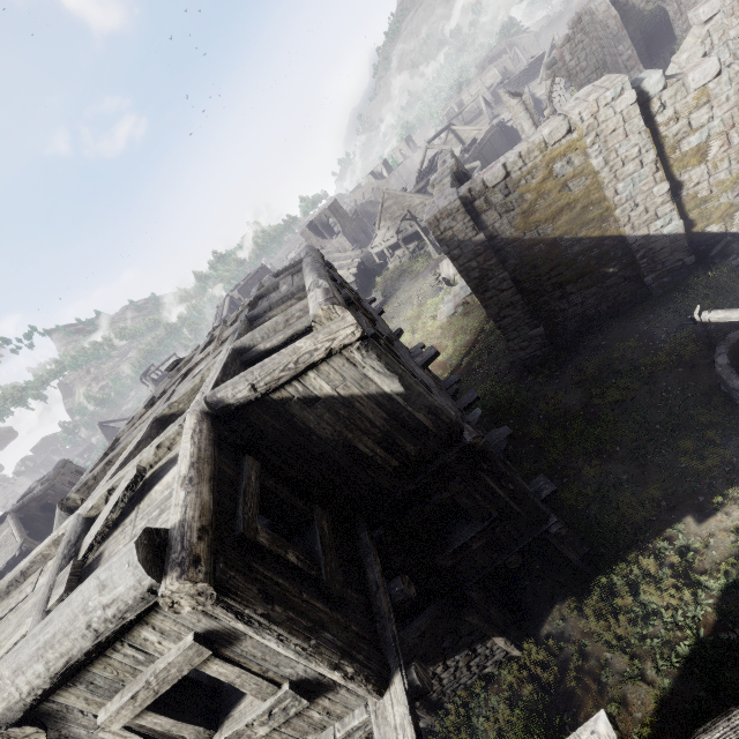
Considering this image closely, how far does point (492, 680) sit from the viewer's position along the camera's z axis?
7.81 metres

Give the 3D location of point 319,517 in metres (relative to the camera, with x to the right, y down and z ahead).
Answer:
(-0.70, 2.06, 5.14)

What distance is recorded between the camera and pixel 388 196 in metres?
37.0

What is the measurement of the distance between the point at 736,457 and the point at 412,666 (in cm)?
796

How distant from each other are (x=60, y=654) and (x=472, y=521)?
19.0 feet

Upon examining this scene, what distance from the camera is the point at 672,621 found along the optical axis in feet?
21.1

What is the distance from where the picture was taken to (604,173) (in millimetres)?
10414

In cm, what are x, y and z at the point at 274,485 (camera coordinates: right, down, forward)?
(-127, 155, 492)

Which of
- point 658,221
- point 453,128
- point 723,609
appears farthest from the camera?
point 453,128

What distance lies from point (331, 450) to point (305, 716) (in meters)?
2.96

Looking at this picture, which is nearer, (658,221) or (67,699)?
(67,699)

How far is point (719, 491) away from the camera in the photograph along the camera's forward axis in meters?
7.21

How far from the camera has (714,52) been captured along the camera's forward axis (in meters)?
12.4

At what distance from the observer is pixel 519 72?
1810 inches

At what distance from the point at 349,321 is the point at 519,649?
7844mm

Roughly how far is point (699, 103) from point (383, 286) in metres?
28.6

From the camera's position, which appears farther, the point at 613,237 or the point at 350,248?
the point at 350,248

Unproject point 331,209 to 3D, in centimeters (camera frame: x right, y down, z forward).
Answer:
(-579, -2468, 5703)

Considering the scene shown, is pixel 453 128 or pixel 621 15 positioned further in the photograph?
pixel 453 128

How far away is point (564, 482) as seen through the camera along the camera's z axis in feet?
34.0

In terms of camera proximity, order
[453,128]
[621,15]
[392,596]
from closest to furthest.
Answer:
[392,596] → [621,15] → [453,128]

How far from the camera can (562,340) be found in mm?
14266

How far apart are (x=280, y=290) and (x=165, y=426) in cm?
457
